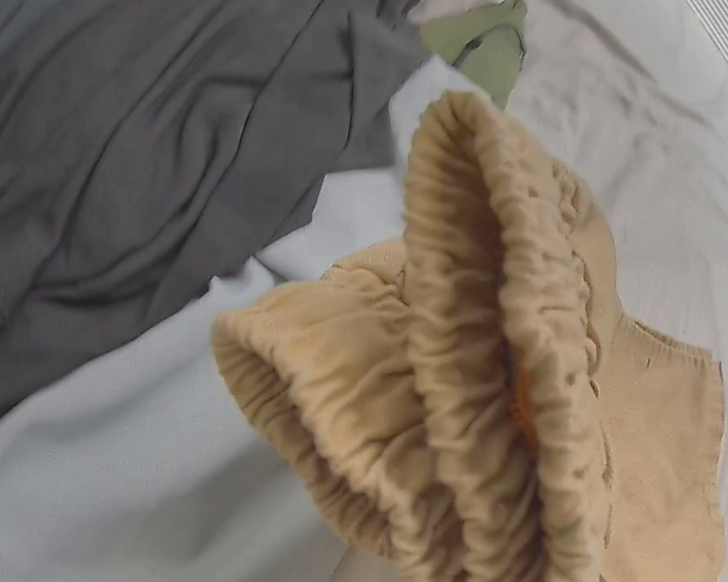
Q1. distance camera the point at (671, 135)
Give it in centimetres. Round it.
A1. 42 cm

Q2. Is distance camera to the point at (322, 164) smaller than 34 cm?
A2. yes

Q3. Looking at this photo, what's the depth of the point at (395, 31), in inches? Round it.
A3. 9 in

